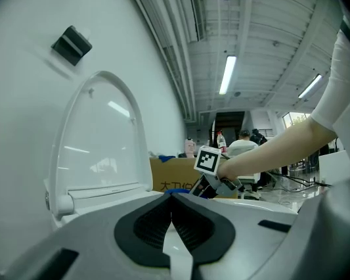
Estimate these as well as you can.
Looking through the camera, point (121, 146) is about 0.39 metres away.
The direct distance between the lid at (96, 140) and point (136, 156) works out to 0.22 metres.
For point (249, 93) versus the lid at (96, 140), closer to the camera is the lid at (96, 140).
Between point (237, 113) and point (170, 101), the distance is 3.20 metres.
